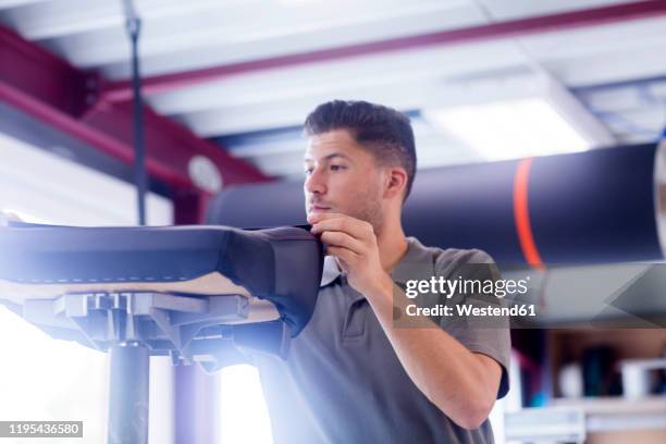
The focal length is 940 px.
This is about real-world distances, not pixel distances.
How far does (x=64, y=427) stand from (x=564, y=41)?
2.15 m

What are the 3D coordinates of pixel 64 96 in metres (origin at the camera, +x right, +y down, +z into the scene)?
(-0.82, -0.38, 2.88)

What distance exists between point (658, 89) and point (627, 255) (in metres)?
1.23

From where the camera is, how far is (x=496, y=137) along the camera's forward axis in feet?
9.84

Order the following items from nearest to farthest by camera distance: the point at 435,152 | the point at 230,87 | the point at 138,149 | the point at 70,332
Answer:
the point at 70,332 → the point at 138,149 → the point at 230,87 → the point at 435,152

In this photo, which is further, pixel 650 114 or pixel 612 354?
pixel 612 354

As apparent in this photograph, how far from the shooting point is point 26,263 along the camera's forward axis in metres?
0.85

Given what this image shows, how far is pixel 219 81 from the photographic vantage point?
286 centimetres

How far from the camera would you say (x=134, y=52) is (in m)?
2.02

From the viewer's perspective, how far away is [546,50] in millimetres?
2865

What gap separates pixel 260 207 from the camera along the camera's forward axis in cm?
249

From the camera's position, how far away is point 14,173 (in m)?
2.73

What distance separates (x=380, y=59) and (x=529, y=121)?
0.49m

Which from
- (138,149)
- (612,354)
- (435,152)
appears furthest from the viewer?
(612,354)

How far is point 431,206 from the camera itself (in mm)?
2295

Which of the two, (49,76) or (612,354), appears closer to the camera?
(49,76)

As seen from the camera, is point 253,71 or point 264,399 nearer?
point 264,399

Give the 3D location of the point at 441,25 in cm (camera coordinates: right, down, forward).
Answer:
(31, -57, 271)

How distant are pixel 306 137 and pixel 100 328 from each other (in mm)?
771

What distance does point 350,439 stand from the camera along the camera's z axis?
1.34 m

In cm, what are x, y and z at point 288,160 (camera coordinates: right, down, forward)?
(-18, -25, 389)

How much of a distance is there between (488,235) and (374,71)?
928mm

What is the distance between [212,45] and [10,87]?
0.60 m
